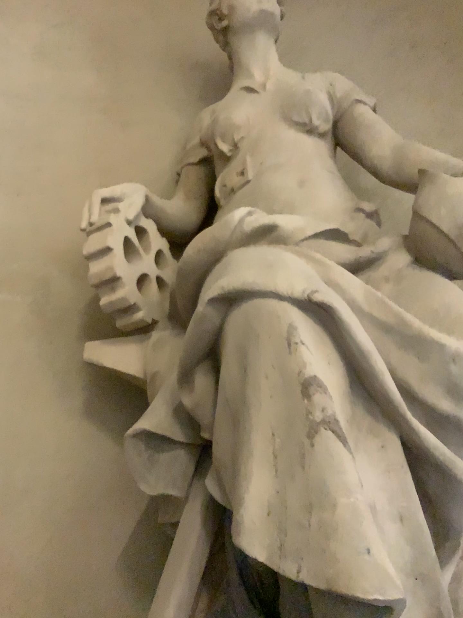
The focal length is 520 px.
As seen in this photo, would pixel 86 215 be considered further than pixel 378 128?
No

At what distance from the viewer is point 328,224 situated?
5.64 ft

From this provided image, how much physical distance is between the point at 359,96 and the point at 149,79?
1250 millimetres

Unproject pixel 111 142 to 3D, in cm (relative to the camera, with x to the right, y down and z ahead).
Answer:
(-63, -85, 269)

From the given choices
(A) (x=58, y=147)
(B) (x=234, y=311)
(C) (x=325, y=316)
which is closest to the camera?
(C) (x=325, y=316)

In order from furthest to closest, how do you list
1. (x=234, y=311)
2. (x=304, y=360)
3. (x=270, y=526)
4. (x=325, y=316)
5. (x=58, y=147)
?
(x=58, y=147), (x=234, y=311), (x=325, y=316), (x=304, y=360), (x=270, y=526)

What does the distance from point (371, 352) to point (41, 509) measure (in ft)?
4.88

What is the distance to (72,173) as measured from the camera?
2518mm

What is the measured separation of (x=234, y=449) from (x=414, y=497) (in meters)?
0.45

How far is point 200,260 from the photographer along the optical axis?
1.61 metres

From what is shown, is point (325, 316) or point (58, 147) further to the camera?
point (58, 147)

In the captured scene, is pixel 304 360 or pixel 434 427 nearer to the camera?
pixel 304 360

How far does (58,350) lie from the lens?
87.4 inches

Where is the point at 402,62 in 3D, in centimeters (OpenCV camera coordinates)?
(100, -144, 306)

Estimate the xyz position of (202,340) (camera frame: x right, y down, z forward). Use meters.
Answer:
(-0.08, 0.09, 1.36)

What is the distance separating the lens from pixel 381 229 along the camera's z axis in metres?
2.11

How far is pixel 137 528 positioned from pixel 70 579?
0.30 metres

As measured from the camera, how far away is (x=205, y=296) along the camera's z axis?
132 cm

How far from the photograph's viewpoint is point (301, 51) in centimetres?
329

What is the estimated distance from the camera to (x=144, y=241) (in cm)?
202

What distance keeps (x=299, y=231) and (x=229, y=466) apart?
0.76 meters

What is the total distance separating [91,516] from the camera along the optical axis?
207 cm

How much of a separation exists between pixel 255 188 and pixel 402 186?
22.5 inches
